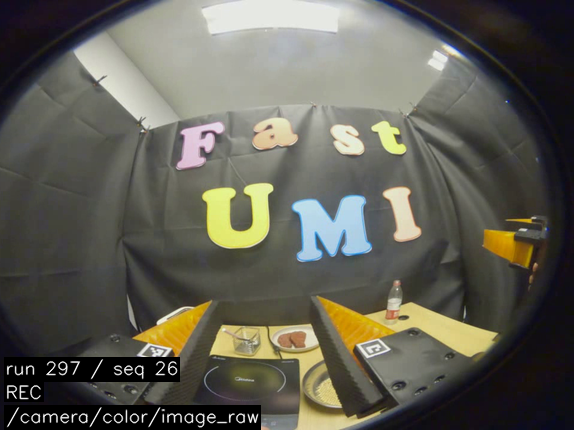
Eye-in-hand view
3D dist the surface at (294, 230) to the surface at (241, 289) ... 42.8 centimeters.
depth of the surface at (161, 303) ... 79.4 centimeters.
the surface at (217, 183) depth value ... 98.1 centimeters.
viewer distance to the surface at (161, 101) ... 183.2 centimeters.
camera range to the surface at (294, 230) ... 93.5 centimeters.
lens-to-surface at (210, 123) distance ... 109.9 centimeters.
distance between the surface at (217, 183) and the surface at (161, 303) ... 86.0 centimeters.
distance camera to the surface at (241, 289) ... 85.3 centimeters.
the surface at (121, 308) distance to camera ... 60.3 centimeters.
